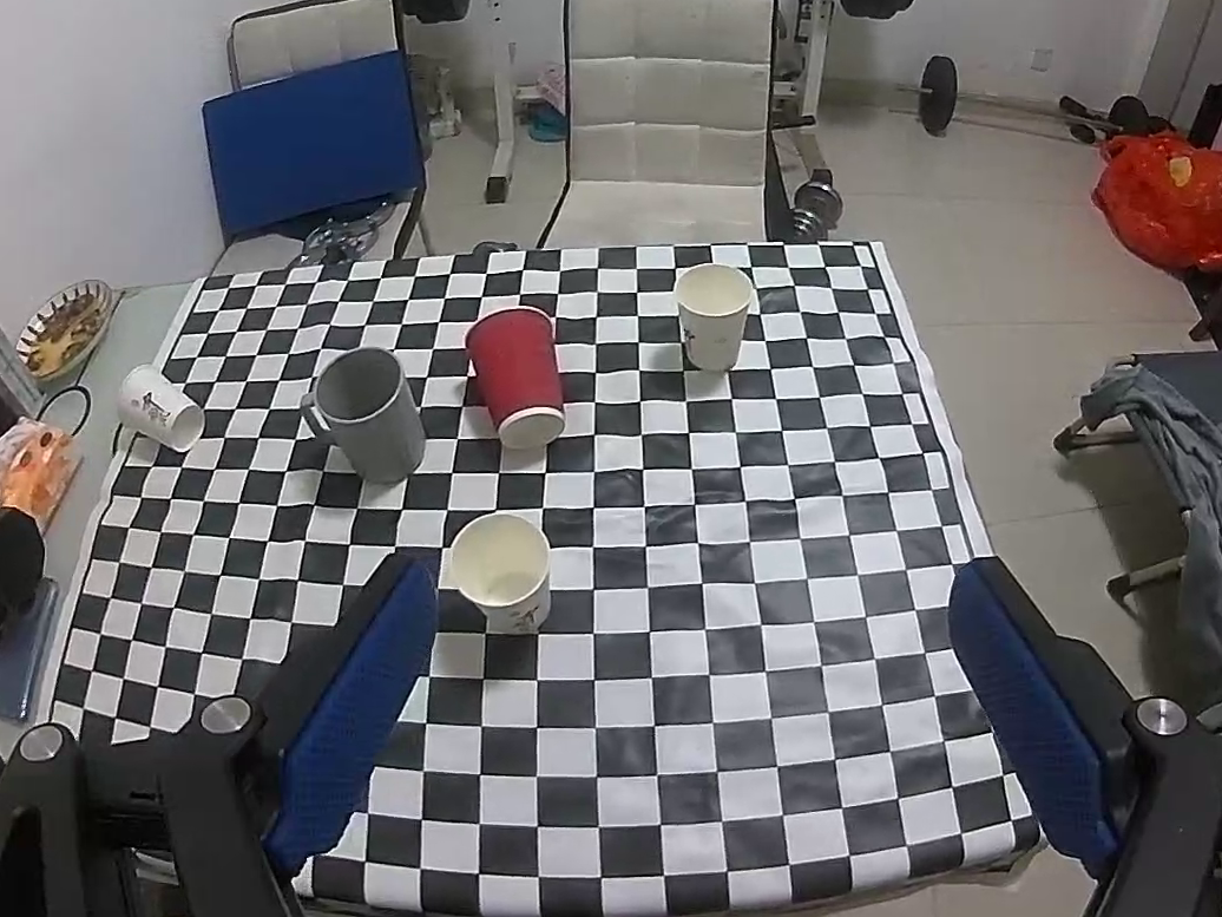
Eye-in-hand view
From the grey mug near (357, 382) to the white paper cup near (711, 297) it is 13 inches.
Side to side, the width of the red paper cup near (508, 346) is about 3 inches.
The true length of the red paper cup near (508, 346), not its pixel size, is 5 inches.
The orange bag is at a depth of 74 inches.
